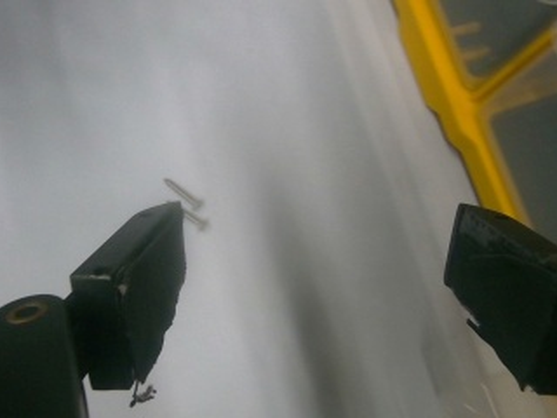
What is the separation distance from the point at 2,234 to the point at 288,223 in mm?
148

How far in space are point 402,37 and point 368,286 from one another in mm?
145

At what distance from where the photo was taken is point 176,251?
0.293ft

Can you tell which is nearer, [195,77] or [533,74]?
[533,74]

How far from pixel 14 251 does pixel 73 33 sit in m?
0.126

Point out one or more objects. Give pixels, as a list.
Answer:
- screws [187,199]

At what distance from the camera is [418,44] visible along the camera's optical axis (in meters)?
0.207

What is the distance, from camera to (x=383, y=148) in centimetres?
21.2

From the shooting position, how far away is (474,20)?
0.174 meters

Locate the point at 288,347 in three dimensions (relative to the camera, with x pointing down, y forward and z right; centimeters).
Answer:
(7.0, 19.2, 0.5)

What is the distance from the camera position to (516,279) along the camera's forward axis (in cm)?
7.4

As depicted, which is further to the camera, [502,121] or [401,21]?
[401,21]

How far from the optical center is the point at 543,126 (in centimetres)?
15.5

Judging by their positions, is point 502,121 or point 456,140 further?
point 456,140

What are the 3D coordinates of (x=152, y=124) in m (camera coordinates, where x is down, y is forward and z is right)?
(-0.047, 0.208, -0.070)

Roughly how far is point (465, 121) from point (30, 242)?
0.233 metres

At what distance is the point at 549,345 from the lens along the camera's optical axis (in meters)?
0.067

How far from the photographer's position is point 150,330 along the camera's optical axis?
2.97 inches
